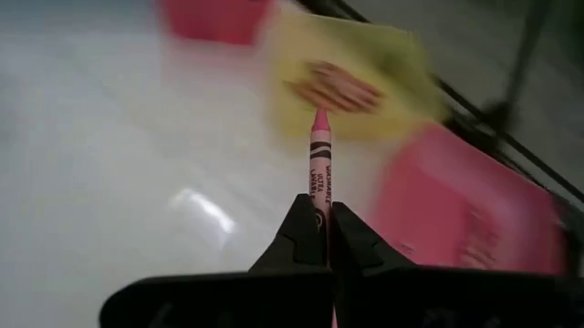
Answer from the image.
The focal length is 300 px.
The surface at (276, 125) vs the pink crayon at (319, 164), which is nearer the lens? The pink crayon at (319, 164).
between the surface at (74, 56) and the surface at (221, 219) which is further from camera The surface at (74, 56).
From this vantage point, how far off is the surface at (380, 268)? Approx. 6.0 centimeters.
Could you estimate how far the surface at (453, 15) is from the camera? Approx. 177.8 centimeters.
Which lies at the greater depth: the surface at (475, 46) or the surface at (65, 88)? The surface at (475, 46).
